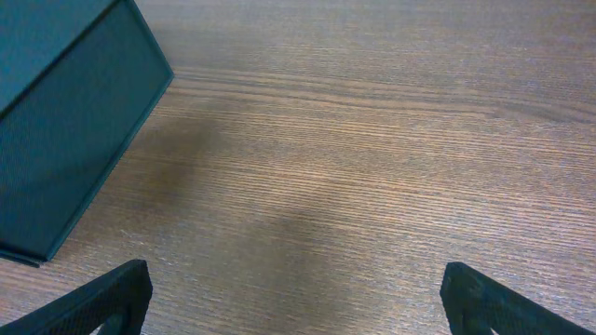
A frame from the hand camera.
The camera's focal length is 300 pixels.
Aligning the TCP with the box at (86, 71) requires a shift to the left.
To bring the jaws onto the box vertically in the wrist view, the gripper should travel 47 millimeters up.
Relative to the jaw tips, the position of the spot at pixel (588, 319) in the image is lower.
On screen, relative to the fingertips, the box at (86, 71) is higher.
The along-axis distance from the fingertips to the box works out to 132 millimeters.
